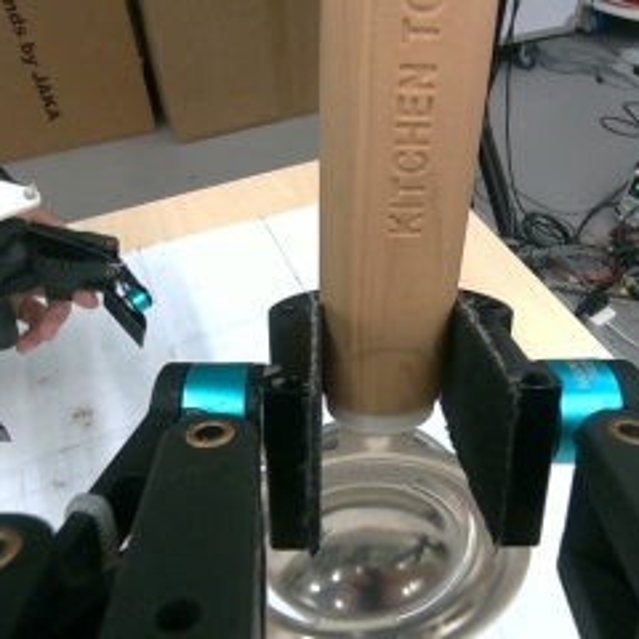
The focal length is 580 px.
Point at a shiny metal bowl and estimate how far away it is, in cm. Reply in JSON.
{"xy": [408, 576], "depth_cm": 34.3}
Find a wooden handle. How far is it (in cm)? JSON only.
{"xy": [406, 46], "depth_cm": 7.7}
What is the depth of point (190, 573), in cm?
4.7
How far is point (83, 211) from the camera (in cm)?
163.6
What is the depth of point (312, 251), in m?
0.560
